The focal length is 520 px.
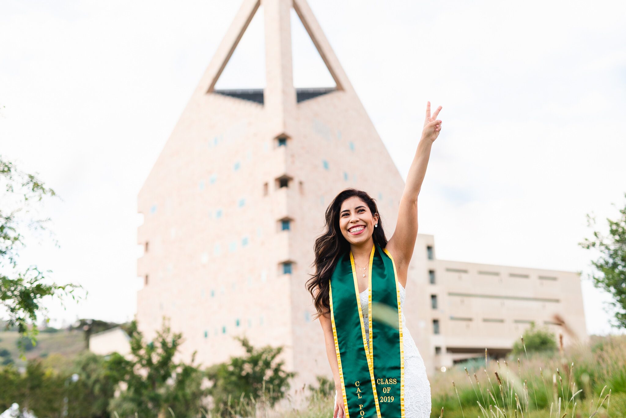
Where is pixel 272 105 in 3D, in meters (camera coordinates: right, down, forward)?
(-2.31, -5.91, 29.52)

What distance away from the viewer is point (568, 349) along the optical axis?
10.9m

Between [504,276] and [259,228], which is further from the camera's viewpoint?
[504,276]

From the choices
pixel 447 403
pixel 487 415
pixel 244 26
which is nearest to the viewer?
pixel 487 415

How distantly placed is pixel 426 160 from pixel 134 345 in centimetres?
1670

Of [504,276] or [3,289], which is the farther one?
[504,276]

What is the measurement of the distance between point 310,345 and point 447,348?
3497 centimetres

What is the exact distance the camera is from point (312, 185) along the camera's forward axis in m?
29.7

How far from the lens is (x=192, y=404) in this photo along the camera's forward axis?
61.9 feet

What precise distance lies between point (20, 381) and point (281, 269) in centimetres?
1455

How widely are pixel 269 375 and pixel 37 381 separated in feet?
47.4

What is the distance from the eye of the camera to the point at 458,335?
58.7m

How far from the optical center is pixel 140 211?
121 ft

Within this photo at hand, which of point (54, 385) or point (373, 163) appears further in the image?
point (373, 163)

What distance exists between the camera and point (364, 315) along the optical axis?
260 centimetres

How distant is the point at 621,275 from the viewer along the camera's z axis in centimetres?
1220

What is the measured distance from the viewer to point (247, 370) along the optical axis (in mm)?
19828

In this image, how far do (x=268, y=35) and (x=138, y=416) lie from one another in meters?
22.5

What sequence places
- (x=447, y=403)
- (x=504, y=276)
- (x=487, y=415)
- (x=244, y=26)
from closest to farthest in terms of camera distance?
(x=487, y=415) < (x=447, y=403) < (x=244, y=26) < (x=504, y=276)

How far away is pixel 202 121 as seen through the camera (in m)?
34.0

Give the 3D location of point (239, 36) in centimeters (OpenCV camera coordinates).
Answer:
(-462, -1080, 3256)

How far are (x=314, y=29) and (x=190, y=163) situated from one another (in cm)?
1176

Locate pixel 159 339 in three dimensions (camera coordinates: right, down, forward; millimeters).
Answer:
(-6347, 5404, 21438)
